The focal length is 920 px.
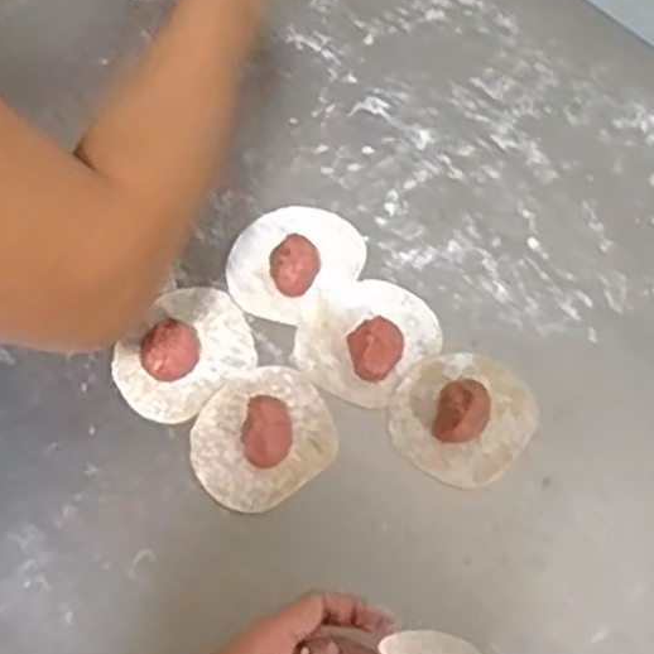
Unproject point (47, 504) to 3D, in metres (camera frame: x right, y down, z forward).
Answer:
(-0.159, 0.102, 0.529)

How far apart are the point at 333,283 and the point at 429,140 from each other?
0.133 m

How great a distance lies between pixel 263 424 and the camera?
53.5 cm

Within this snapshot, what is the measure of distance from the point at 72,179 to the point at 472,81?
365mm

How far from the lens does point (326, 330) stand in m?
0.579

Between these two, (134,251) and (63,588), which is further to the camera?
(63,588)

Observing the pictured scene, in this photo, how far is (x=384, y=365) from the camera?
1.841 ft

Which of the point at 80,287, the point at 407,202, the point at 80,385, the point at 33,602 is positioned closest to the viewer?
the point at 80,287

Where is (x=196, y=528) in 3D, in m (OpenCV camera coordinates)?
(-0.074, 0.115, 0.526)

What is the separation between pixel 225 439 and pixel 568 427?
209mm

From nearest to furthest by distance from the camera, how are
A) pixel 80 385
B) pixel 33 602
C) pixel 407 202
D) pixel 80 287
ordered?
pixel 80 287 < pixel 33 602 < pixel 80 385 < pixel 407 202

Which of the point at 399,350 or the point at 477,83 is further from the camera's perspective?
the point at 477,83

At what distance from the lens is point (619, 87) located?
2.185ft

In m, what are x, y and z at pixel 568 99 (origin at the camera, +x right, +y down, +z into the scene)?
(0.175, -0.164, 0.662)

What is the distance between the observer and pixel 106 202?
40.5 cm

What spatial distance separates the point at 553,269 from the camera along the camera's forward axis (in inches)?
23.85

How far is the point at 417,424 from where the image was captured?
55.8cm

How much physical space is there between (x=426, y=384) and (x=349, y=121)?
203 mm

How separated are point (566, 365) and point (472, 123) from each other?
0.625 ft

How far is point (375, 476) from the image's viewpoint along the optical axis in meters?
0.546

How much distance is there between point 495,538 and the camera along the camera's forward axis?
21.00 inches

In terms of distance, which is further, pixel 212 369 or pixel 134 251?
pixel 212 369

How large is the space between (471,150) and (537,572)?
0.950 ft
